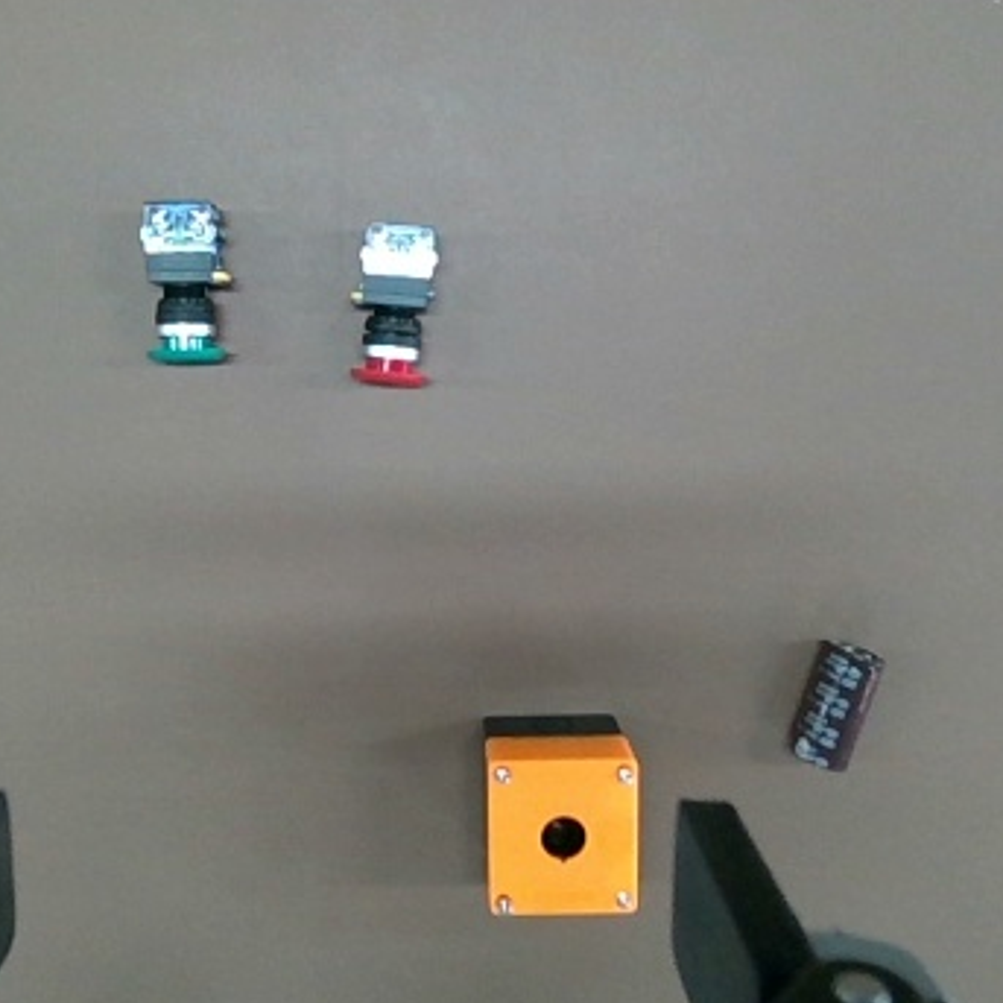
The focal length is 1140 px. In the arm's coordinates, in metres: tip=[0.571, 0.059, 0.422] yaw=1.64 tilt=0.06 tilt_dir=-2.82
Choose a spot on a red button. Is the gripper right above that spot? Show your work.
Red button: pixel (396, 305)
Spot straight below the gripper: (412, 482)
Error right in the image ≈ -0.006 m
Error up in the image ≈ 0.091 m
Image right, in the arm's axes = (cos(yaw), sin(yaw)) = (cos(1.64), sin(1.64)) = (-0.069, 0.998)
Image up, in the arm's axes = (-sin(yaw), cos(yaw)) = (-0.998, -0.069)
Move = error right * image right + error up * image up = -0.006 * (-0.069, 0.998) + 0.091 * (-0.998, -0.069) = (-0.090, -0.012) m
Goal = tip + move = (0.571, 0.059) + (-0.090, -0.012) = (0.481, 0.047) m
Distance to move = sqrt((-0.090)^2 + (-0.012)^2) = 0.091 m
Lined up (within 0.02 m)? 0.091 >= 0.02, so no
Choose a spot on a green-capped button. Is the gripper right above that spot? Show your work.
Green-capped button: pixel (179, 288)
Spot straight below the gripper: (412, 482)
Error right in the image ≈ -0.112 m
Error up in the image ≈ 0.100 m
Image right, in the arm's axes = (cos(yaw), sin(yaw)) = (cos(1.64), sin(1.64)) = (-0.069, 0.998)
Image up, in the arm's axes = (-sin(yaw), cos(yaw)) = (-0.998, -0.069)
Move = error right * image right + error up * image up = -0.112 * (-0.069, 0.998) + 0.100 * (-0.998, -0.069) = (-0.092, -0.119) m
Goal = tip + move = (0.571, 0.059) + (-0.092, -0.119) = (0.479, -0.060) m
Distance to move = sqrt((-0.092)^2 + (-0.119)^2) = 0.150 m
Lined up (within 0.02 m)? 0.150 >= 0.02, so no
